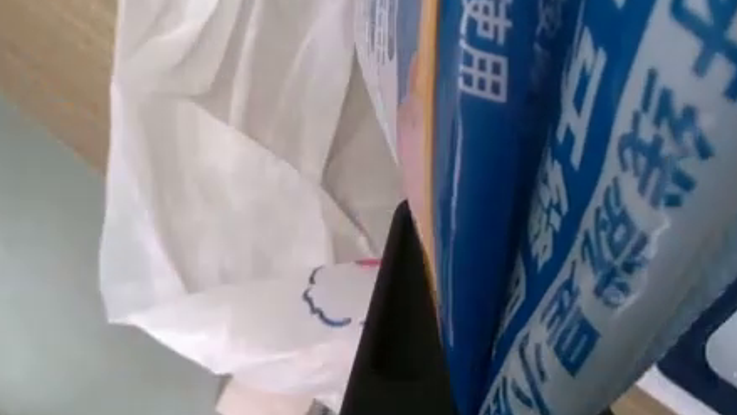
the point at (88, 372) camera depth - 139.0cm.
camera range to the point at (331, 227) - 24.5cm.
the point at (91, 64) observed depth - 32.0cm.
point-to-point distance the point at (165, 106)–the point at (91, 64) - 11.1cm.
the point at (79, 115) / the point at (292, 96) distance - 15.5cm.
